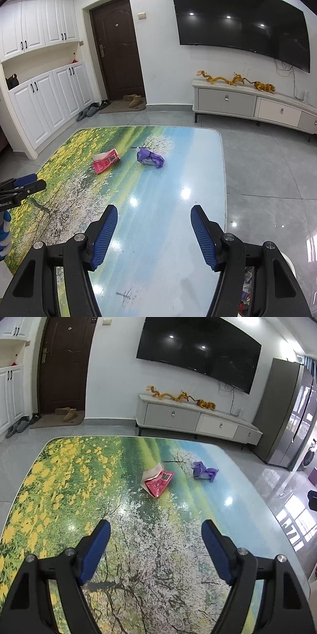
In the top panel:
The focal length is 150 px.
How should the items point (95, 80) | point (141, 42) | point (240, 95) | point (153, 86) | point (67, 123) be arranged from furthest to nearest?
point (95, 80), point (67, 123), point (153, 86), point (141, 42), point (240, 95)

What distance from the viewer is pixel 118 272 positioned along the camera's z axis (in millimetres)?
179

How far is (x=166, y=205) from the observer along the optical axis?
271mm

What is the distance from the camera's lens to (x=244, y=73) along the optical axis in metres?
1.239

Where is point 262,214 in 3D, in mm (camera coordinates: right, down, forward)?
(597, 302, 659)

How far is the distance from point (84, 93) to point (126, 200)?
249.2cm

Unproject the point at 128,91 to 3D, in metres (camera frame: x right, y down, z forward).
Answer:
(-0.506, -1.177, 2.385)

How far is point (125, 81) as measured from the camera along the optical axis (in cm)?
228.5

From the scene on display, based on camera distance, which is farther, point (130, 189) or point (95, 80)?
point (95, 80)

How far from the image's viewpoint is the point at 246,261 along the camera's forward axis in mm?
58

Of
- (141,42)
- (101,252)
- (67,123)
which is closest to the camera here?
(101,252)

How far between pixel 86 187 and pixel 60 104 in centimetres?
200.8

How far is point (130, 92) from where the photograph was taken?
2397 millimetres

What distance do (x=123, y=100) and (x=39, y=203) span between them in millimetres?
2454

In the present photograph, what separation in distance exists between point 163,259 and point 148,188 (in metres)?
0.149

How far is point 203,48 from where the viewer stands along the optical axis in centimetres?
120.9

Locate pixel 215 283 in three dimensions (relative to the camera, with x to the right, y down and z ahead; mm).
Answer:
(86, 179, 149)

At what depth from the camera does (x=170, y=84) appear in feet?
5.265

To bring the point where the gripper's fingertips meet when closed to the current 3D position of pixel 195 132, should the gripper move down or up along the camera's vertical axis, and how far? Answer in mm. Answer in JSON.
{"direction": "up", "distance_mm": 127}

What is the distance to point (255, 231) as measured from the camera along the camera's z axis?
594 mm

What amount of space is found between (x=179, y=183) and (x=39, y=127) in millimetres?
1943

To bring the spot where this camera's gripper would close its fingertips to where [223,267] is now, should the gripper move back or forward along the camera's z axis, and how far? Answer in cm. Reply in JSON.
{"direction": "back", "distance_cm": 6.8}

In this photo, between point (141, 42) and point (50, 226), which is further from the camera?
point (141, 42)

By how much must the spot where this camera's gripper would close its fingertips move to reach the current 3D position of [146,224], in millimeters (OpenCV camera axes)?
(-18, 70, 118)

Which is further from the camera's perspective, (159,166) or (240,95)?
(240,95)

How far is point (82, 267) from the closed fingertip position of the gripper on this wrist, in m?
0.084

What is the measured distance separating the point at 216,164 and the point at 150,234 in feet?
0.717
